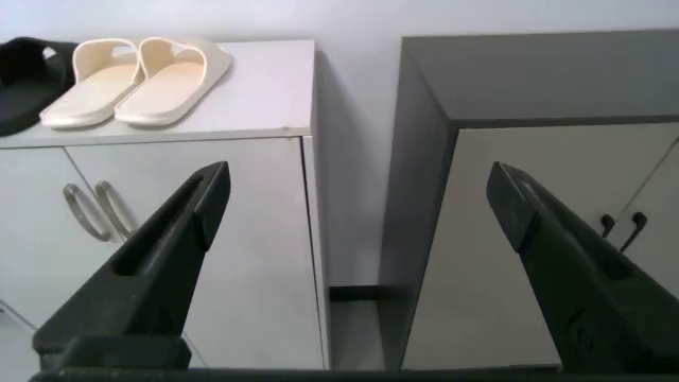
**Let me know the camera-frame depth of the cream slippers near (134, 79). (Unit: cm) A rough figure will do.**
Roughly 46cm from the viewpoint.

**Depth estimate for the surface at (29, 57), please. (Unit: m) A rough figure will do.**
About 0.49m from the camera.

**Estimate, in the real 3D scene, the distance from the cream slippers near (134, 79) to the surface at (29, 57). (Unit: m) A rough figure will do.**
Around 0.18m, point to point.

